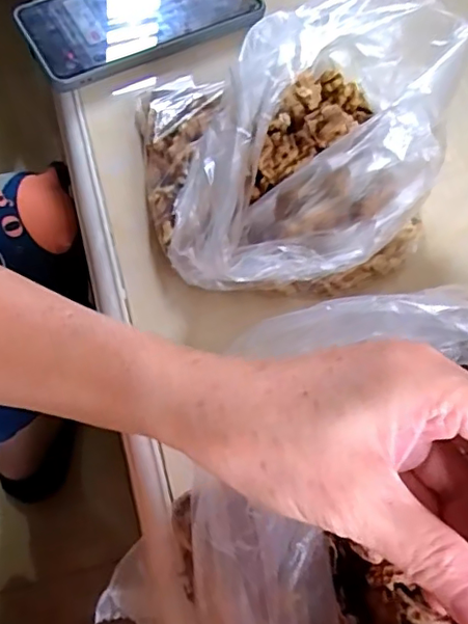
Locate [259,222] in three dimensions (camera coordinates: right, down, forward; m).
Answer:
(0.012, -0.046, 0.301)

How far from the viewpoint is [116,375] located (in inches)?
8.72

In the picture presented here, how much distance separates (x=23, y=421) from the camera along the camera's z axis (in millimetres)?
470

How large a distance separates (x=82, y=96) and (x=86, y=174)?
0.196ft

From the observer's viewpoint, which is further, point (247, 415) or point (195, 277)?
point (195, 277)

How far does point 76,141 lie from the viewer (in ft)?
1.168

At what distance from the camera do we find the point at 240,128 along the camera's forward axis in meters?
0.274

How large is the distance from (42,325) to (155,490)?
3.75 inches

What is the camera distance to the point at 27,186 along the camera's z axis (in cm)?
36.6

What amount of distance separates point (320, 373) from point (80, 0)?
0.322 meters

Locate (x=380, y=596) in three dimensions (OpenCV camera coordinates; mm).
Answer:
(57, 112, 249)

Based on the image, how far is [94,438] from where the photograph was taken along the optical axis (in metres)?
0.710

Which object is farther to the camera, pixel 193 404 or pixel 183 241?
pixel 183 241

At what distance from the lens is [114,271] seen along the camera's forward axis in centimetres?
32.3

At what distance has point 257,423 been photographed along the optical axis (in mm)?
193

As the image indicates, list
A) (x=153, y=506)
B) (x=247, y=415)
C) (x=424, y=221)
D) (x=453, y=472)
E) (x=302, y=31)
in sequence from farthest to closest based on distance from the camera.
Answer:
(x=424, y=221) > (x=302, y=31) > (x=153, y=506) > (x=453, y=472) > (x=247, y=415)

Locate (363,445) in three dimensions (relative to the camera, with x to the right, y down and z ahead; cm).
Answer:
(4.0, 4.2, 19.3)

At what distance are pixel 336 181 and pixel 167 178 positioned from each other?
92 millimetres

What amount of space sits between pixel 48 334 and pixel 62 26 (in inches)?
9.28

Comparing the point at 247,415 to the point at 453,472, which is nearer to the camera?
the point at 247,415

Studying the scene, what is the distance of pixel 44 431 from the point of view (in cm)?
69.4

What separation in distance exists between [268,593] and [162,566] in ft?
0.181

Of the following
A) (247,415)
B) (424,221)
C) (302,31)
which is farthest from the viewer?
(424,221)
